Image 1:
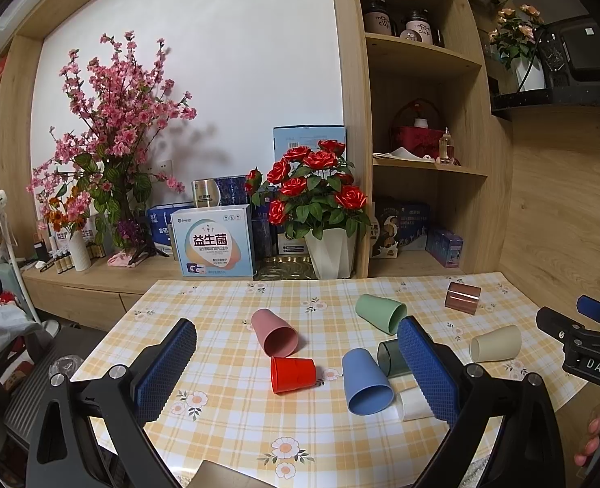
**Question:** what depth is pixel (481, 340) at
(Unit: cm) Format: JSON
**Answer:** {"result_cm": 36.1}

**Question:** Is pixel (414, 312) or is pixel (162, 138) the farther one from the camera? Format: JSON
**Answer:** {"result": "pixel (162, 138)"}

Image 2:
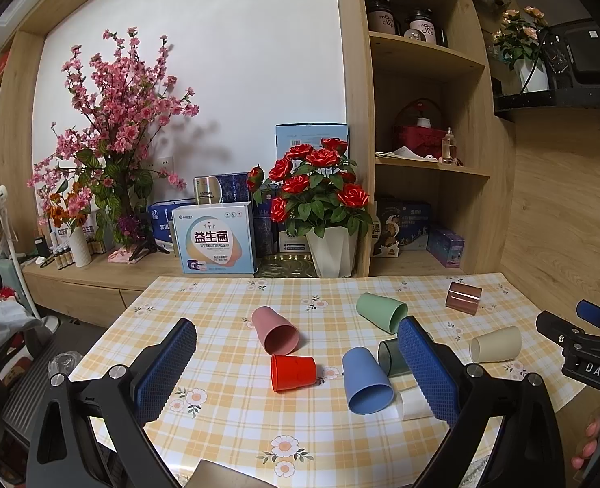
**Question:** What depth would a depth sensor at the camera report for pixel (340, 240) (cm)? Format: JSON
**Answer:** {"result_cm": 70.6}

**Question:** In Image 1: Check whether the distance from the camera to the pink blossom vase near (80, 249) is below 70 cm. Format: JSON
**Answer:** {"result": false}

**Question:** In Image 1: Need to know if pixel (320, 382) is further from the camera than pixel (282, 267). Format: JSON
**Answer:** {"result": false}

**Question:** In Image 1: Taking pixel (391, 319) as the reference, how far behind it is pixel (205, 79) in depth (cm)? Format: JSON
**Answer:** {"result_cm": 34.2}

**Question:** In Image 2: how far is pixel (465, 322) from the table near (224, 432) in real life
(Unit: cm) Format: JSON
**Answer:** {"result_cm": 56.9}

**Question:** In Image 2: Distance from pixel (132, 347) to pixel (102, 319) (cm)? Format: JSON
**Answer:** {"result_cm": 65.7}

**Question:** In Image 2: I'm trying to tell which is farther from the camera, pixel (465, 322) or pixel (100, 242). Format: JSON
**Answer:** {"result": "pixel (100, 242)"}

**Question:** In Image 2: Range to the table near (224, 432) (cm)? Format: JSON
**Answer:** {"result_cm": 27.9}

